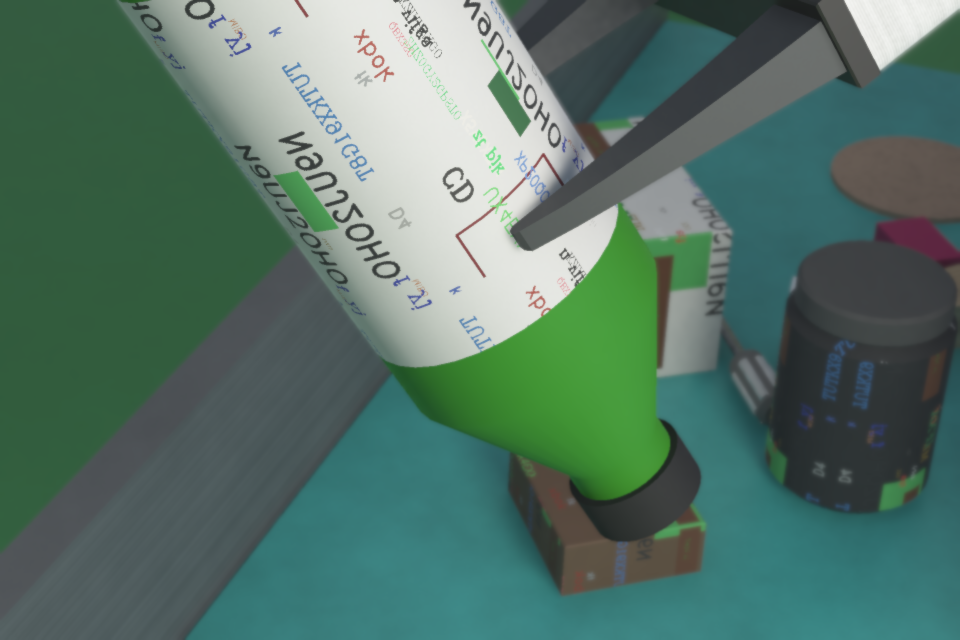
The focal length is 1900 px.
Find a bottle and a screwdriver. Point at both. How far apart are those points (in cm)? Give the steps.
Bottle: pixel (427, 219), depth ≈ 39.1 cm
Screwdriver: pixel (750, 375), depth ≈ 95.4 cm
Offset across the image ≈ 15.4 cm
Depth offset = 95.4 - 39.1 = 56.3 cm
Total distance = √(offset across the image² + depth offset²) = √(15.4² + 56.3²) = 58.4 cm
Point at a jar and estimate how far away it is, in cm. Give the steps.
Location: (861, 376)
Edge pixels: (833, 510), (887, 242)
Apparent span = √((887 - 833)² + (510 - 242)²) = 273 px
Actual span ≈ 12.7 cm
Distance from the camera = focal length × actual span / apparent span = 1900 × 12.7 / 273 = 88.4 cm
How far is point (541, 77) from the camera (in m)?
0.412
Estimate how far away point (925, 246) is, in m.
1.053
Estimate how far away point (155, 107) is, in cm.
277.0
